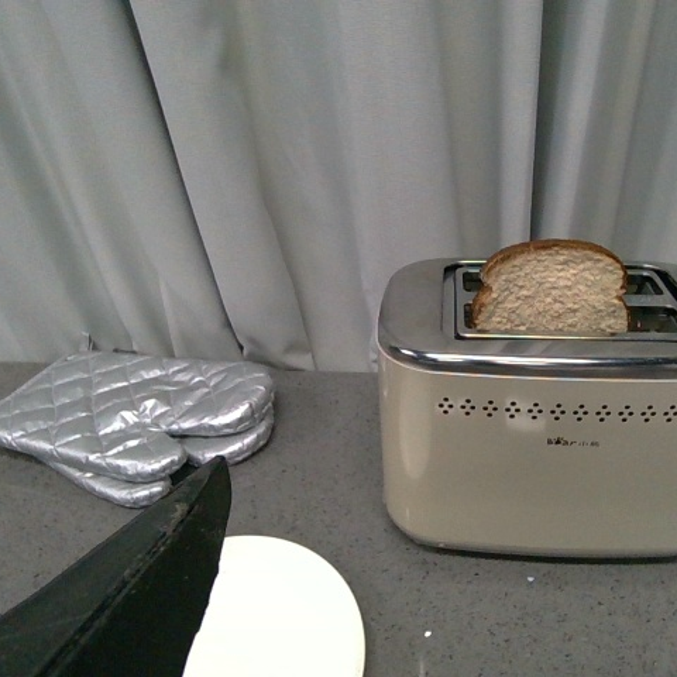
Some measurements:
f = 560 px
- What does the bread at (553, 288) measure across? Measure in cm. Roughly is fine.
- 6cm
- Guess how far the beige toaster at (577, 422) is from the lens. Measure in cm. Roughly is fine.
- 34cm
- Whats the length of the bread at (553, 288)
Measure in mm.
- 89mm
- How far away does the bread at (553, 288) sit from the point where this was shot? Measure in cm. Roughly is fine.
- 34cm
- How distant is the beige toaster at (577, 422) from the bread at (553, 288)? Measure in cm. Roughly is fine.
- 8cm
